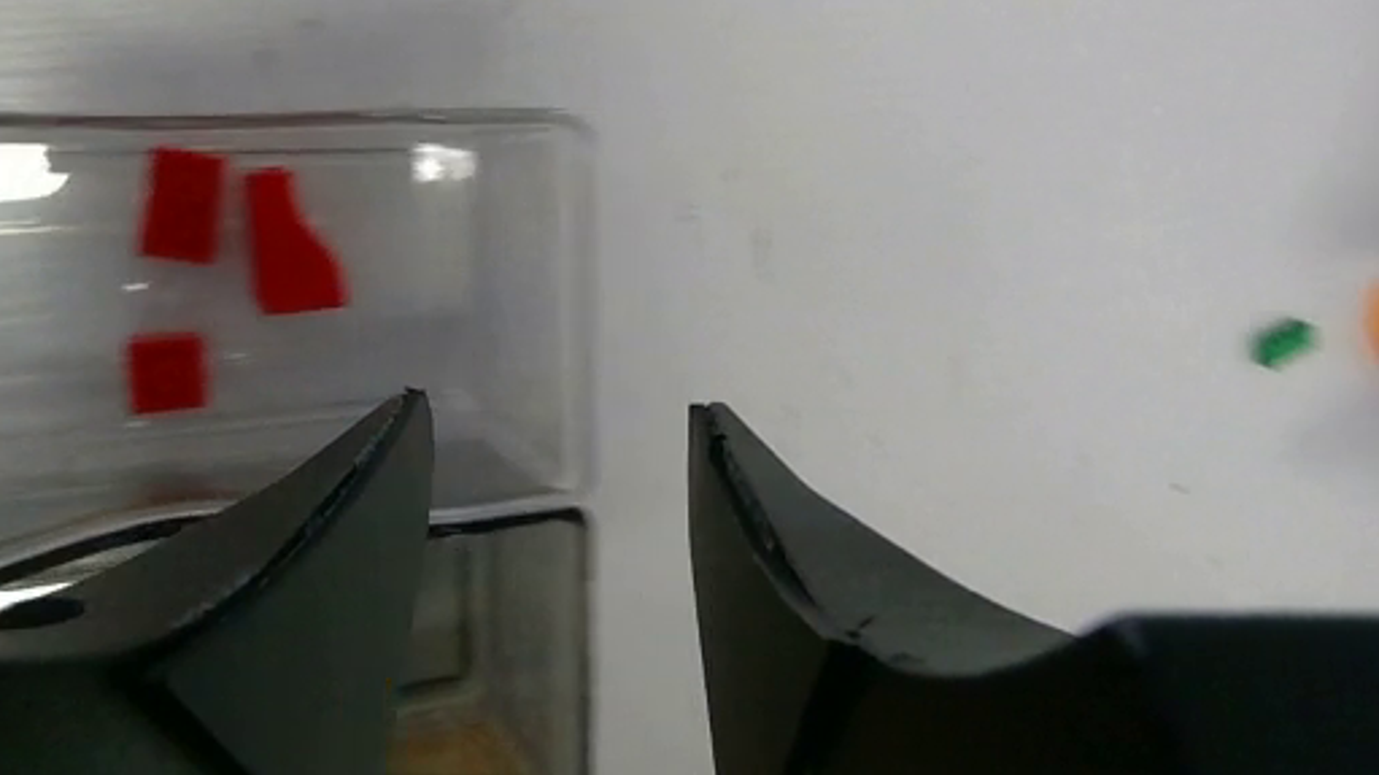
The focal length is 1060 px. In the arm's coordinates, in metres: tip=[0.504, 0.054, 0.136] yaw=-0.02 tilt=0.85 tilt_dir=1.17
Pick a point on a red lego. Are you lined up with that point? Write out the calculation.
Red lego: at (298, 274)
Where the gripper would land if lowered straight down: (382, 314)
Error right in the image ~ -0.022 m
Error up in the image ~ 0.012 m
Image right, in the arm's axes = (cos(yaw), sin(yaw)) = (cos(-0.02), sin(-0.02)) = (1.000, -0.020)
Image up, in the arm's axes = (-sin(yaw), cos(yaw)) = (0.020, 1.000)
Move = error right * image right + error up * image up = -0.022 * (1.000, -0.020) + 0.012 * (0.020, 1.000) = (-0.022, 0.012) m
Target = tip + move = (0.504, 0.054) + (-0.022, 0.012) = (0.482, 0.066) m
Distance to move = sqrt((-0.022)**2 + 0.012**2) = 0.025 m
Lined up (within 0.02 m)? 0.025 >= 0.02, so no
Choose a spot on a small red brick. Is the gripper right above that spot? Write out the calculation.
Small red brick: at (165, 363)
Where the gripper would land if lowered straight down: (382, 314)
Error right in the image ~ -0.051 m
Error up in the image ~ -0.008 m
Image right, in the arm's axes = (cos(yaw), sin(yaw)) = (cos(-0.02), sin(-0.02)) = (1.000, -0.020)
Image up, in the arm's axes = (-sin(yaw), cos(yaw)) = (0.020, 1.000)
Move = error right * image right + error up * image up = -0.051 * (1.000, -0.020) + (-0.008) * (0.020, 1.000) = (-0.051, -0.007) m
Target = tip + move = (0.504, 0.054) + (-0.051, -0.007) = (0.453, 0.047) m
Distance to move = sqrt((-0.051)**2 + (-0.007)**2) = 0.051 m
Lined up (within 0.02 m)? 0.051 >= 0.02, so no
